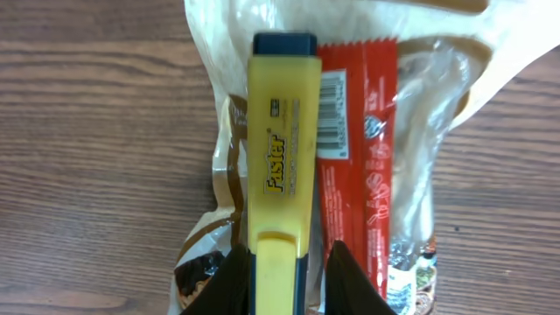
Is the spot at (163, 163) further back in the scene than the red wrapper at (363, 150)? Yep
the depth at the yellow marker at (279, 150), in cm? Close to 9.1 centimeters.
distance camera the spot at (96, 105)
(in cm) 15.8 centimeters or so.
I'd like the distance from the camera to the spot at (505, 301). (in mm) It's roughly 157 millimeters from the lens.
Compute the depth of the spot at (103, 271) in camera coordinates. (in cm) Around 18.9 centimeters.
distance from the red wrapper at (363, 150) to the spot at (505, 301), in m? Just about 0.137 meters.
